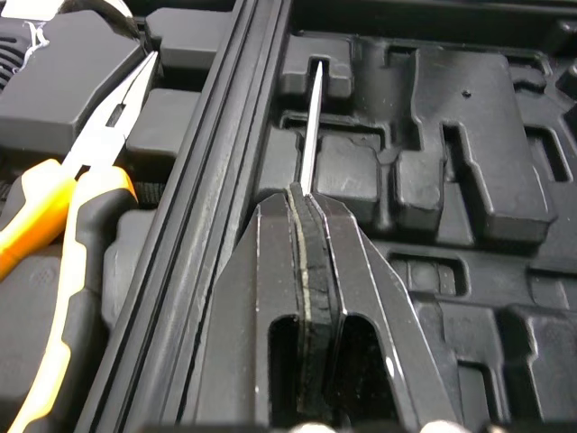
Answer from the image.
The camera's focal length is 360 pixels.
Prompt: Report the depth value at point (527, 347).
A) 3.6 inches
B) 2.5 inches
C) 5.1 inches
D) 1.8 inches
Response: A) 3.6 inches

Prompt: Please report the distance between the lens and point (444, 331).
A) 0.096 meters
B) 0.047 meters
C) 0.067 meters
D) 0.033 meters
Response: A) 0.096 meters

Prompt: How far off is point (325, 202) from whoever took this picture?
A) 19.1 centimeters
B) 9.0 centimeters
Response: B) 9.0 centimeters

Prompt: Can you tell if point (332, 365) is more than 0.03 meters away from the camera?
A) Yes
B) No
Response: A) Yes

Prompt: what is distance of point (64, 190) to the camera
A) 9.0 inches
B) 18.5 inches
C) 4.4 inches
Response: C) 4.4 inches

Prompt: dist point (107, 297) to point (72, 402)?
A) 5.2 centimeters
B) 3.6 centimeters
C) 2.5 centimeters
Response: C) 2.5 centimeters

